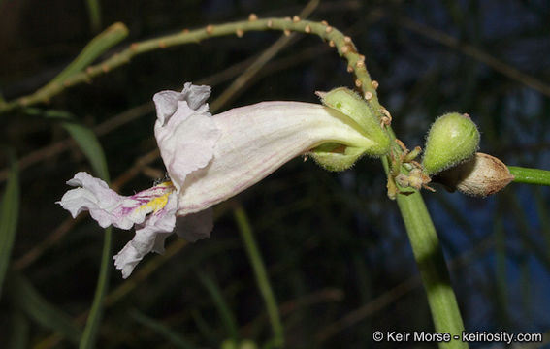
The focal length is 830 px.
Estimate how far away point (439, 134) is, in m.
0.09
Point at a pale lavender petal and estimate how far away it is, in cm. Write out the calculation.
Location: (110, 202)
Opposite edges: (63, 196), (155, 207)
Size in the image = sqrt((155 - 63)^2 + (207 - 196)^2) = 93 px
Physical size: about 1.1 cm
Distance = focal length * physical size / size in the image = 830 * 1.1 / 93 = 9.8 cm
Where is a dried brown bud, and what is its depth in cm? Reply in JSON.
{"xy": [476, 175], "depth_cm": 9.3}
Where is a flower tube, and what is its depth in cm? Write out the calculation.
Location: (216, 164)
Opposite edges: (74, 216), (371, 114)
Size in the image = sqrt((371 - 74)^2 + (216 - 114)^2) = 314 px
Physical size: about 3.7 cm
Distance = focal length * physical size / size in the image = 830 * 3.7 / 314 = 9.8 cm
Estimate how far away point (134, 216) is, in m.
0.10
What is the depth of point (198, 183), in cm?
9.6
